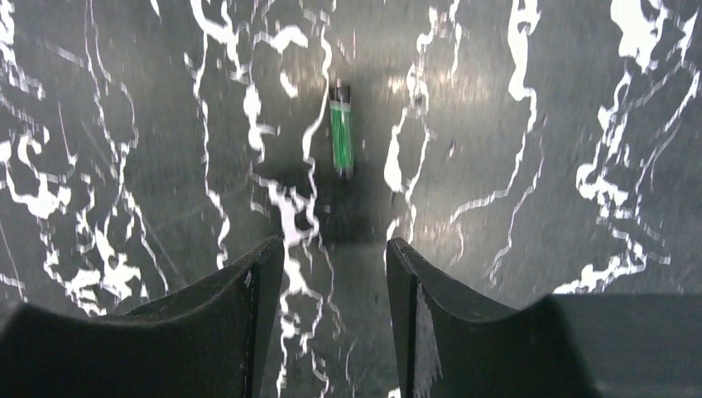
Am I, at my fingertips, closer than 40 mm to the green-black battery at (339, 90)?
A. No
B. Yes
A.
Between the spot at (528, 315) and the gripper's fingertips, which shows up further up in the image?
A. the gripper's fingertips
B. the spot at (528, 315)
A.
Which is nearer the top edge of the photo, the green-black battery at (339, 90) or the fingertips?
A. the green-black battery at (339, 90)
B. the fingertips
A.
